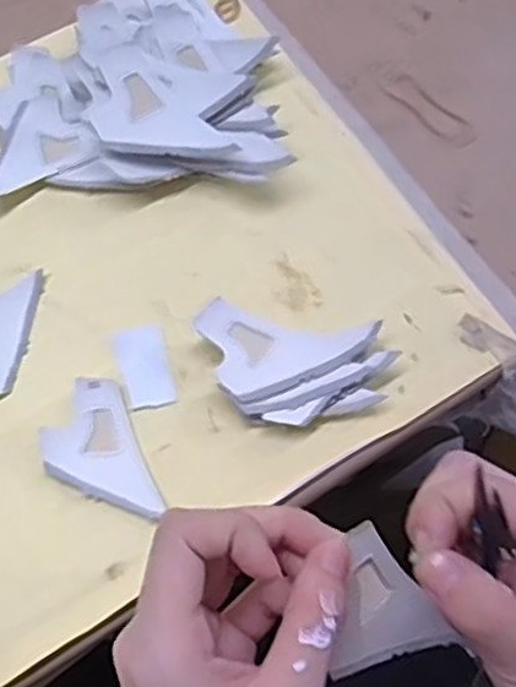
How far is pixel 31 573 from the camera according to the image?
0.375 metres

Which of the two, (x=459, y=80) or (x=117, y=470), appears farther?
(x=459, y=80)

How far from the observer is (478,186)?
1.527 feet

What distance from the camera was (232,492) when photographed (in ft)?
1.289

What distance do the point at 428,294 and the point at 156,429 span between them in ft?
0.544

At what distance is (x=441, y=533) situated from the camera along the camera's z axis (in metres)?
0.254

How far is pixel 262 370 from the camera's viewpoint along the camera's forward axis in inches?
15.74

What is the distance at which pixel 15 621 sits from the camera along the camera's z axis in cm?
36.6

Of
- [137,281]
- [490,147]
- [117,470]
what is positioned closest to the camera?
[117,470]

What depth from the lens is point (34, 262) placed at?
425 millimetres

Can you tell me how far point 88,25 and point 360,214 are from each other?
0.183 metres

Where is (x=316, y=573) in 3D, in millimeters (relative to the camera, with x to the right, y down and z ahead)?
(19, 76, 257)

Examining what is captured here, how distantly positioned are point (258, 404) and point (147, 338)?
0.229 ft

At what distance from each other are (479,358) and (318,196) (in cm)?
12.7

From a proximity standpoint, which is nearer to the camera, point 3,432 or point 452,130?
point 3,432

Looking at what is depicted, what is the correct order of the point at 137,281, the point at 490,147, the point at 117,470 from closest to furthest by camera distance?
the point at 117,470
the point at 137,281
the point at 490,147

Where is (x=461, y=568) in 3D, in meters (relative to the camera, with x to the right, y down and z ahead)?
(0.063, 0.070, 0.246)

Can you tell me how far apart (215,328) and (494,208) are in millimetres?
181

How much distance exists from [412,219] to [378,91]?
0.290ft

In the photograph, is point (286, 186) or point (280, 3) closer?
point (286, 186)

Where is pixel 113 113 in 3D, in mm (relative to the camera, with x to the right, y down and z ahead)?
(-77, -122, 419)

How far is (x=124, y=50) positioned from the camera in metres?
0.420

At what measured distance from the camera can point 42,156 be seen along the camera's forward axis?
439mm
